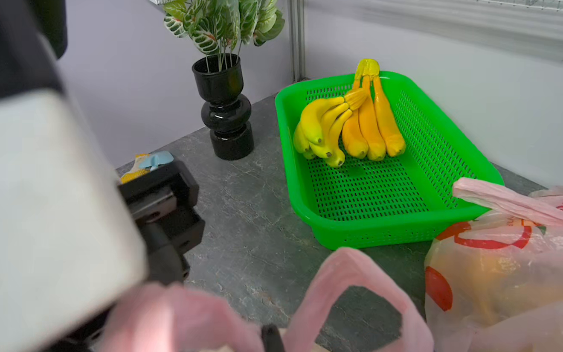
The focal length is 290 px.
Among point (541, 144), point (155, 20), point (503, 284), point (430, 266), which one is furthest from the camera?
point (155, 20)

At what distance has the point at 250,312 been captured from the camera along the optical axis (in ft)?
1.231

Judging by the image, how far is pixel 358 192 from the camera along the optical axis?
0.508m

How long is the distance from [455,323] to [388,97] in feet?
1.369

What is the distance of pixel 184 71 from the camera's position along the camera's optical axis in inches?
25.29

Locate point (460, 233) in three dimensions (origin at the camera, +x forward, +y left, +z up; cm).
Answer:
(34.2, -19.9, -6.0)

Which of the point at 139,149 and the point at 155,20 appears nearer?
the point at 155,20

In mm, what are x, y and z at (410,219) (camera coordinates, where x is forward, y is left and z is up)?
(349, -148, -48)

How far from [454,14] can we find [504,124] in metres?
0.193

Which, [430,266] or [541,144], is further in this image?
[541,144]

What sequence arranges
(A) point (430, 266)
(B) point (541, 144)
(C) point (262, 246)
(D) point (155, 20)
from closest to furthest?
(A) point (430, 266) < (C) point (262, 246) < (B) point (541, 144) < (D) point (155, 20)

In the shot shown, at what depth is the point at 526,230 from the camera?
302 millimetres

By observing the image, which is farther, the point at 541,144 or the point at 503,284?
the point at 541,144

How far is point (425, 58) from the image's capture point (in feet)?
1.918

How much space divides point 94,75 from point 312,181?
0.467m

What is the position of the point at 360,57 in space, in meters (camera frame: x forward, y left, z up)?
(0.698, -0.180, 0.259)

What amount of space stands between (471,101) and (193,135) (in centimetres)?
57.0

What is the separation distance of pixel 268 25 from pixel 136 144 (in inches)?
15.57

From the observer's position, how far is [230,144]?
582 mm

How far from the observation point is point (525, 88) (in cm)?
48.2

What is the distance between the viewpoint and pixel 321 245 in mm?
431

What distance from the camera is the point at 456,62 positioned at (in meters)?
0.545

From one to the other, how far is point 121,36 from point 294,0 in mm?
443
